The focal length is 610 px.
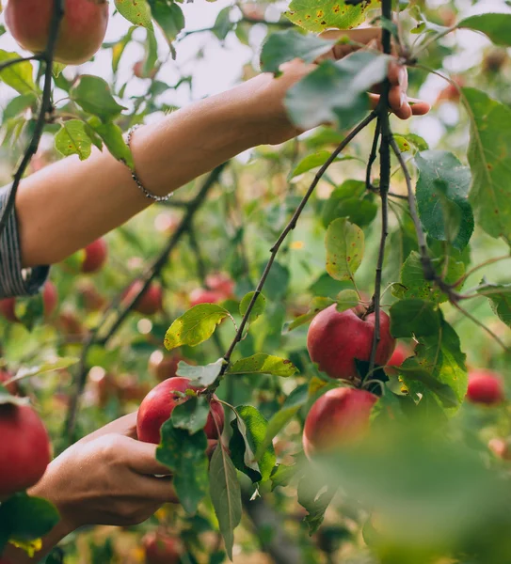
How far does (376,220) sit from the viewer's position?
1535 mm

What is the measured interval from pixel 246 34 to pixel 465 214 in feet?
3.01

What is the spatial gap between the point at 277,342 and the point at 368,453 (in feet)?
3.36

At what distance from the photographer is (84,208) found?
1035 mm

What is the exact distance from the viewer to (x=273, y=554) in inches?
76.4

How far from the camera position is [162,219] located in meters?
2.86

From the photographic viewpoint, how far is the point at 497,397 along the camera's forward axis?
80.1 inches

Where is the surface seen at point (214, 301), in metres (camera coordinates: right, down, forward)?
(-0.11, 0.05, 1.57)

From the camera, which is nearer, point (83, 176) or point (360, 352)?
point (360, 352)

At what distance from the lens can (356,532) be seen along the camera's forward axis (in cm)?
233

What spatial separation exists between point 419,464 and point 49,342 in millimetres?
1668

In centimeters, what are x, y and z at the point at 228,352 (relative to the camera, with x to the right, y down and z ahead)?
(-3, 8, 67)

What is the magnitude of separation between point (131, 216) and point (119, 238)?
1.66 metres

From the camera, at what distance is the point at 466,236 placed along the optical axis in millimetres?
699

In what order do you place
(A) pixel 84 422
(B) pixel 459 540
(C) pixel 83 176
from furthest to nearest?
(A) pixel 84 422 → (C) pixel 83 176 → (B) pixel 459 540

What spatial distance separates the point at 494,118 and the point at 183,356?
1201 mm

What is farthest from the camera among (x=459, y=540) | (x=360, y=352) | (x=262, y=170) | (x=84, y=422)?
(x=262, y=170)

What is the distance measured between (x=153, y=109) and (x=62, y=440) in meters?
0.84

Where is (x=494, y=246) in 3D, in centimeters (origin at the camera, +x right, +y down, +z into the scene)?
(96, -14, 243)

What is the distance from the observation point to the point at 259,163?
2.50 m

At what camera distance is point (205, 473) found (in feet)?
1.91

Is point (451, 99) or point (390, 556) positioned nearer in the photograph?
point (390, 556)

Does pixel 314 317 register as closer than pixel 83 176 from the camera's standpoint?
Yes
